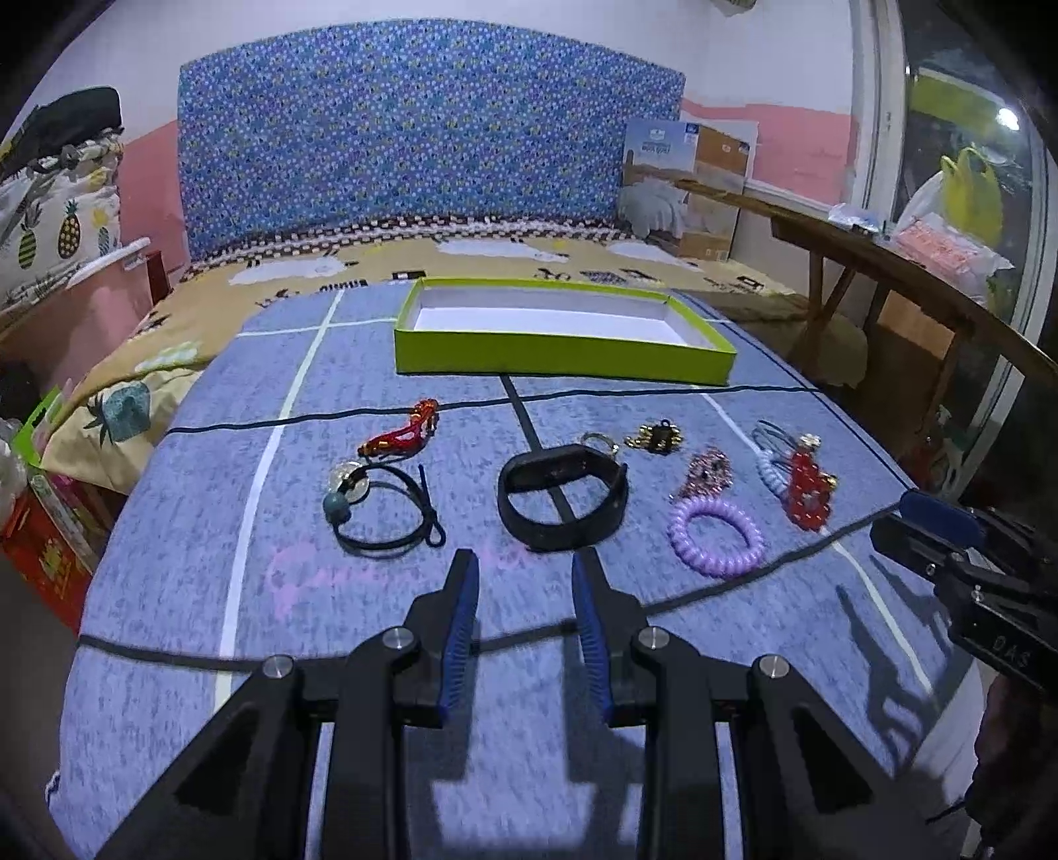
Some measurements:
To get to the blue cloth at (350,124), what vertical direction in the photo does the black wristband at (537,470) need to move in?
up
Answer farther or closer: relative to the camera, which way must the teal bead at (336,506) move to reach the green box at (633,341)?
farther
which way does the blue cloth at (350,124) need to move to get to the green box at (633,341)? left or right?
right
what's the camera-frame offset from the green box at (633,341) to the black wristband at (537,470) (left/right, up/down, forward/back)? Use cm. Positive means right and up and forward.
(-7.6, -9.3, -8.8)
Would you say the black wristband at (537,470) is narrower than 15 cm? Answer yes or no.
Yes
In this wrist-camera shot, is the teal bead at (336,506) to the right or the left of the green box at (633,341)?
left
